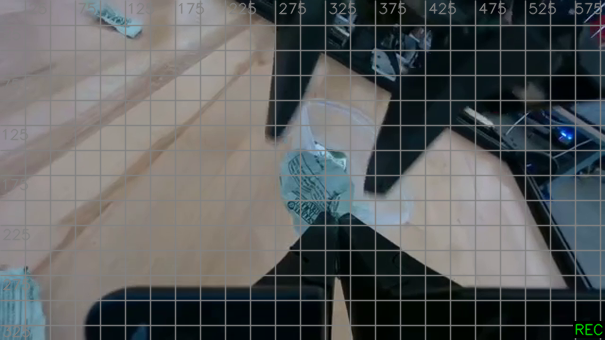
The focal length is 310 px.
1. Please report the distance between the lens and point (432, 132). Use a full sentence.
From where the picture was taken, point (432, 132) is about 0.110 metres away.
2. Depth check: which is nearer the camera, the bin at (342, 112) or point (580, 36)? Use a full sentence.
In the depth comparison of the bin at (342, 112) and point (580, 36), the closer one is point (580, 36).
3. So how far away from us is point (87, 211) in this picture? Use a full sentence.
As far as I can tell, point (87, 211) is 0.189 metres from the camera.
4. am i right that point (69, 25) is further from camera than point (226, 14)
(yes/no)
No
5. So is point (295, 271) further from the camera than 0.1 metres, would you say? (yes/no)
No
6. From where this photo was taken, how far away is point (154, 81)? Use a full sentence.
The camera is separated from point (154, 81) by 0.296 metres.
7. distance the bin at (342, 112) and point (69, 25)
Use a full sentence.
As the crow flies, the bin at (342, 112) to point (69, 25) is 0.286 metres.
